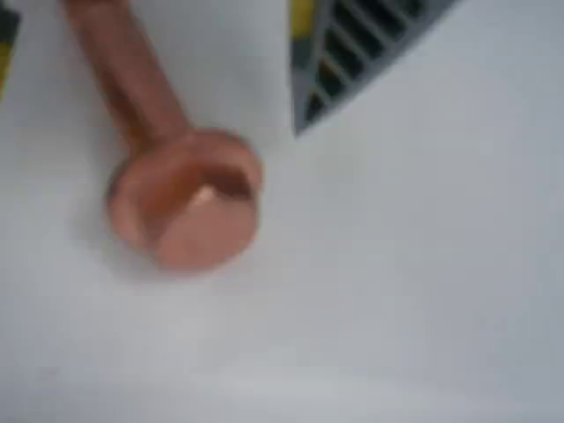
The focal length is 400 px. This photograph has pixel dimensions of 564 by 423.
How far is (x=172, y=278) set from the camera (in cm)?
15.4

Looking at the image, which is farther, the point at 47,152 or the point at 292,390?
the point at 292,390

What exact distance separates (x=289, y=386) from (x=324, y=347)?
0.027m

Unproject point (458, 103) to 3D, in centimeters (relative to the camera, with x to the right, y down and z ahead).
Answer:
(5.8, -3.6, 13.2)

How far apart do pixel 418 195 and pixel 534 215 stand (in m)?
0.047

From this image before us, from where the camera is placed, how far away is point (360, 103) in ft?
0.428

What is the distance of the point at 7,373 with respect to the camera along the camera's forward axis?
16.9cm

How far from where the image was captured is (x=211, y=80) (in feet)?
0.409

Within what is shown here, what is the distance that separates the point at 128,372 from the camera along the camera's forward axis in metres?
0.172

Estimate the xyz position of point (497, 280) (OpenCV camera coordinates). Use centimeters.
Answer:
(8.8, 2.8, 16.3)

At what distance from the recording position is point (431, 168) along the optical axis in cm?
14.1

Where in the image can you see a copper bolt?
(181, 198)

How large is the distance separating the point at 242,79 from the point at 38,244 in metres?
0.095

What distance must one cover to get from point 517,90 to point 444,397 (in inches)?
5.53

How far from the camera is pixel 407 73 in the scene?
12.7 cm

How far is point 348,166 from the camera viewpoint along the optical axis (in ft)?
0.457
